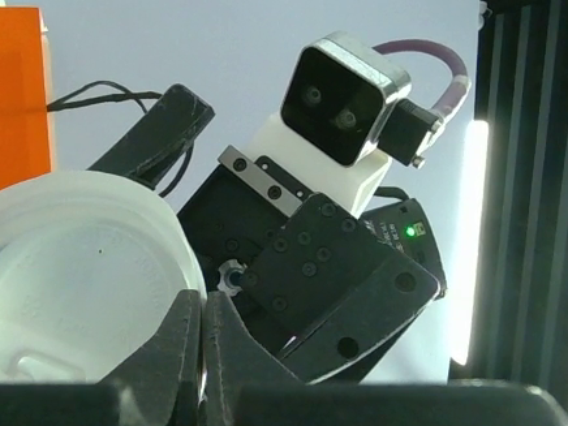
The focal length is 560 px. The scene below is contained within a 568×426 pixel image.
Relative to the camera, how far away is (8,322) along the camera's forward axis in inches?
6.19

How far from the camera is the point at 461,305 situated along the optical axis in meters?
3.015

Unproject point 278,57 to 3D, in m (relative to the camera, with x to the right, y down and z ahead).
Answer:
(-0.013, -0.245, 0.895)

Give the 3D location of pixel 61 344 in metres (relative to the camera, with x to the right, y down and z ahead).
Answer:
(-0.064, 0.038, 0.155)

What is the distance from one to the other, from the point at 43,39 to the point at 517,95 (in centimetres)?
252.7

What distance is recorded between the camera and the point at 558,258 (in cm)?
242.5

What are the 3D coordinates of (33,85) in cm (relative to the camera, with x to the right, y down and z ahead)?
(-15.5, -7.9, 33.0)

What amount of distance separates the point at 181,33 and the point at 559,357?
7.359 ft

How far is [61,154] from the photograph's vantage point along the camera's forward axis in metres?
0.806

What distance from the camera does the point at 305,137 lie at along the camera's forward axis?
0.826ft

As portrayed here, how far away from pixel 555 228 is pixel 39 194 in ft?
8.365

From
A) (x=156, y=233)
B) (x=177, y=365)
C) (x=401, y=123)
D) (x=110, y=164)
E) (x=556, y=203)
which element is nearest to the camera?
(x=177, y=365)

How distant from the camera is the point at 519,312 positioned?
2.648m

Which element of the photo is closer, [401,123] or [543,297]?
[401,123]

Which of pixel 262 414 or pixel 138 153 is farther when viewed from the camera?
pixel 138 153

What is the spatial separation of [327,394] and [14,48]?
0.351 meters

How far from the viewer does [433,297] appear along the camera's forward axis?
8.05 inches

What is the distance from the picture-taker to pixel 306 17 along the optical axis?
2.953 feet

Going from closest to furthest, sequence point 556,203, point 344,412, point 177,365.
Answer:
point 344,412
point 177,365
point 556,203

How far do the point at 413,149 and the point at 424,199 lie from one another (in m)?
0.820

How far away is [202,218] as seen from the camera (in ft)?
0.816

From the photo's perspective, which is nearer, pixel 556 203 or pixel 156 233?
pixel 156 233

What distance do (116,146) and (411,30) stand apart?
843 millimetres
